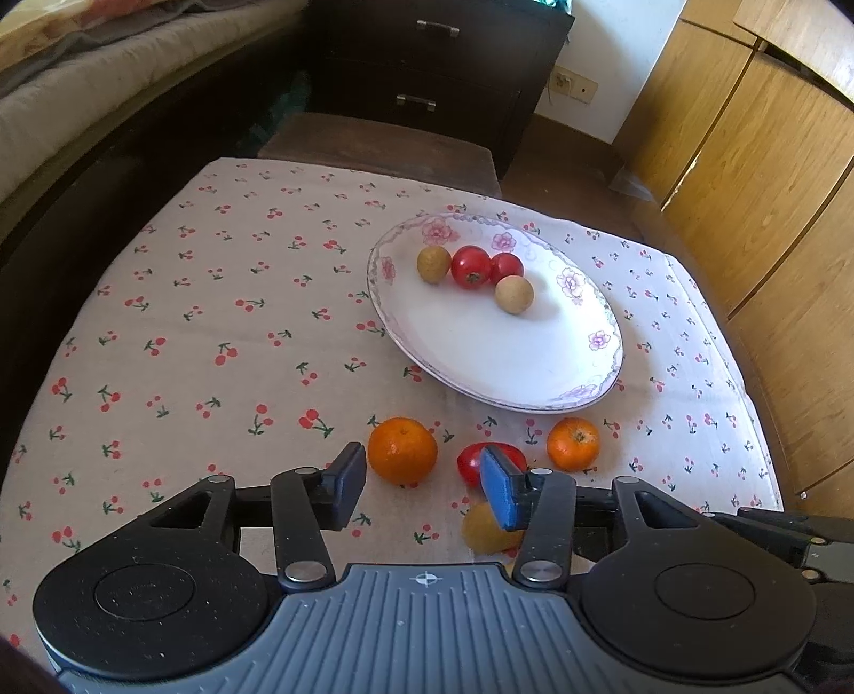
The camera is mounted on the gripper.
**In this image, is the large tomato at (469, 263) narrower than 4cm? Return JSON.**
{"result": true}

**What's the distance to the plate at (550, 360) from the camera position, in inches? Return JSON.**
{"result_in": 10.8}

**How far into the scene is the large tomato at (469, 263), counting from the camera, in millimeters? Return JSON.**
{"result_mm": 282}

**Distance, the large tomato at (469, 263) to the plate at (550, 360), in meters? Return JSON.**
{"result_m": 0.090}

